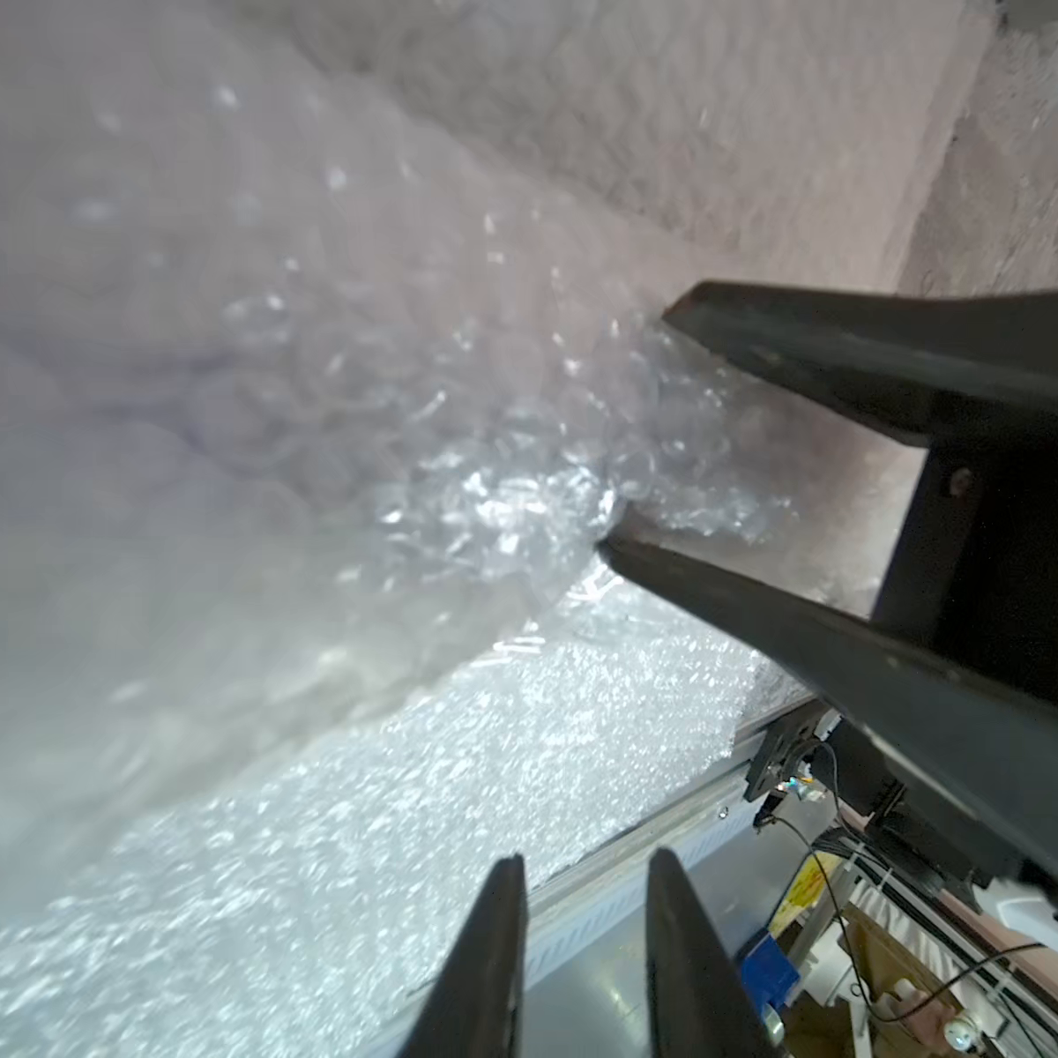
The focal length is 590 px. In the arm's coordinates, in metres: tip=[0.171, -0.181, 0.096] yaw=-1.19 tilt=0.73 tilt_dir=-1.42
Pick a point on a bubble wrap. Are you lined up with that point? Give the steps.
Bubble wrap: pixel (174, 251)
Where the gripper would land, going straight down: (370, 612)
Offset right in the image ≈ -0.015 m
Offset up in the image ≈ 0.078 m
Image right, in the arm's axes = (cos(yaw), sin(yaw)) = (cos(-1.19), sin(-1.19)) = (0.372, -0.928)
Image up, in the arm's axes = (-sin(yaw), cos(yaw)) = (0.928, 0.372)
Move = offset right × image right + offset up × image up = -0.015 × (0.372, -0.928) + 0.078 × (0.928, 0.372) = (0.067, 0.043) m
Goal = tip + move = (0.171, -0.181) + (0.067, 0.043) = (0.238, -0.138) m
Distance to move = √(0.067² + 0.043²) = 0.080 m
Lined up (within 0.02 m)? 0.080 ≥ 0.02, so no
